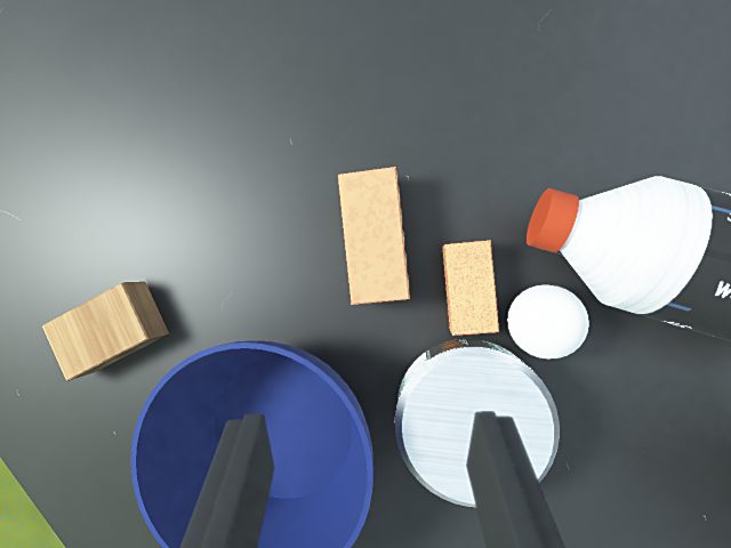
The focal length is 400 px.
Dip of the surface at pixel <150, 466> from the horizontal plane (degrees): 82
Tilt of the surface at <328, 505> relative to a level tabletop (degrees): 67
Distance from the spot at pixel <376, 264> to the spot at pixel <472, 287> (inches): 2.1
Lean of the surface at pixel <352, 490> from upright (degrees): 19
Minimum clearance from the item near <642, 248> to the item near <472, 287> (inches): 0.7
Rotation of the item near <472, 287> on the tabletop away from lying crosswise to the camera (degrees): 85
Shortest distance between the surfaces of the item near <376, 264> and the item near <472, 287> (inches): 0.9
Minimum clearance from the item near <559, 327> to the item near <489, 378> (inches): 0.2
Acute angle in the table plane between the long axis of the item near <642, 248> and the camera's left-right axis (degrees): 17
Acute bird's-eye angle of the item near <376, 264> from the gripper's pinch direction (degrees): 85
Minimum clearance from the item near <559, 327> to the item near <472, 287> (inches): 0.2
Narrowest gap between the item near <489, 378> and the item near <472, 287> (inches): 0.2
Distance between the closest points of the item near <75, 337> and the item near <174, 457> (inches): 1.5
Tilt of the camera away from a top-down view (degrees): 7
